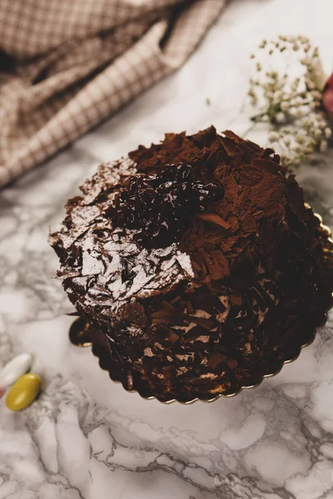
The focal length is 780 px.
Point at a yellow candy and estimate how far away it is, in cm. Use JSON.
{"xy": [23, 392], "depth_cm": 44.9}
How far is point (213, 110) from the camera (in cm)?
54.8
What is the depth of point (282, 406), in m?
0.413
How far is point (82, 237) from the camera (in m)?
0.410
